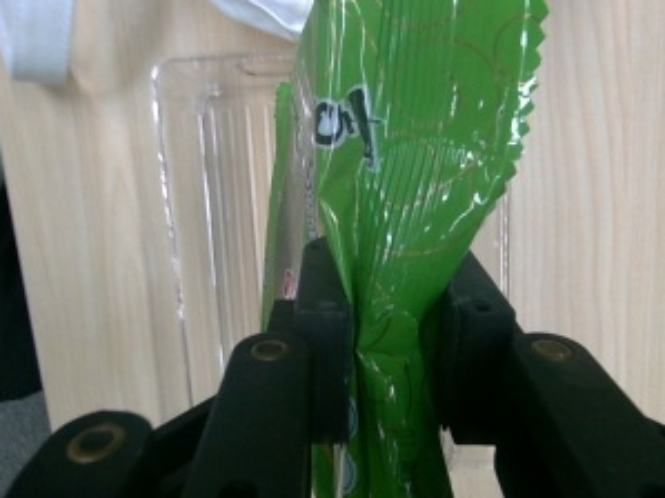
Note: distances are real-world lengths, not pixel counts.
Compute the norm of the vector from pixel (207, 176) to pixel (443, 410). 23.8 centimeters
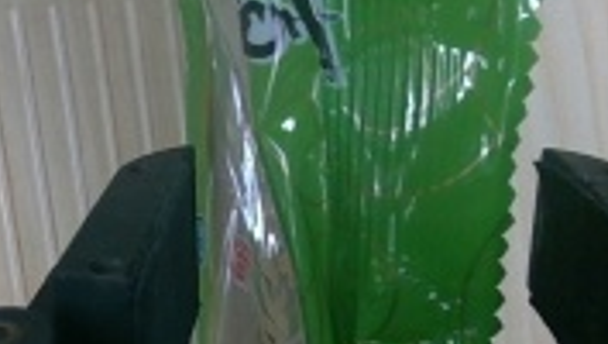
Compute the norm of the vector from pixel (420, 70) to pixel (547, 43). 18.5 centimeters
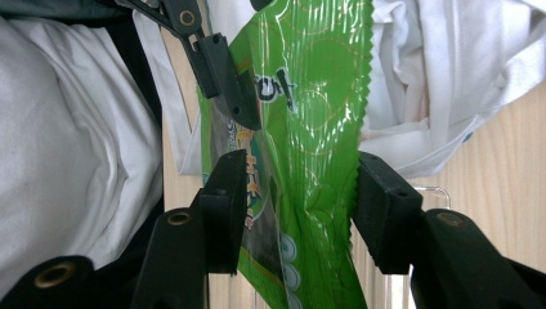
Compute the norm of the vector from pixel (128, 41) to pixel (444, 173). 41.3 centimeters
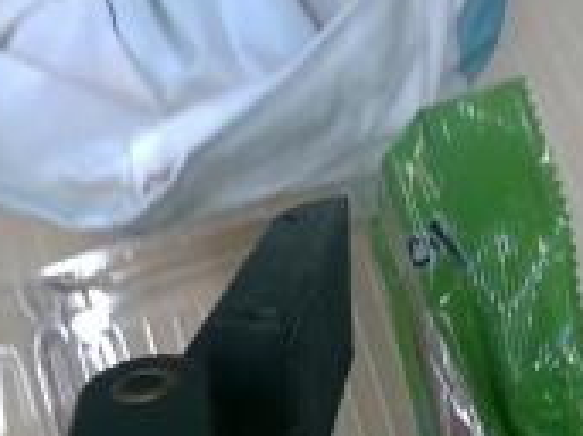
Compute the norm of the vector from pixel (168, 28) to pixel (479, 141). 17.3 centimeters
